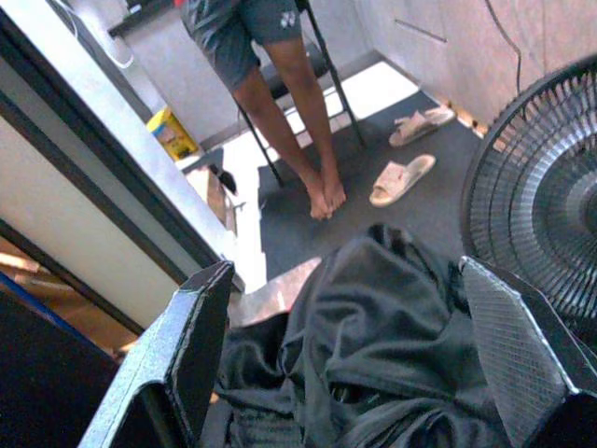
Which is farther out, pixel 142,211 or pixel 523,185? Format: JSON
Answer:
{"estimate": "pixel 142,211"}
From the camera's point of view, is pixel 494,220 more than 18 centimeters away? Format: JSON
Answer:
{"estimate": true}
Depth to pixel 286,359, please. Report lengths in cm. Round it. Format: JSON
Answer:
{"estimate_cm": 34}
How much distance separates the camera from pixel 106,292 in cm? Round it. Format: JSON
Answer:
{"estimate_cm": 106}
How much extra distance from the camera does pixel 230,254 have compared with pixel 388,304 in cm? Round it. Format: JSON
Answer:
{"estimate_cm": 98}
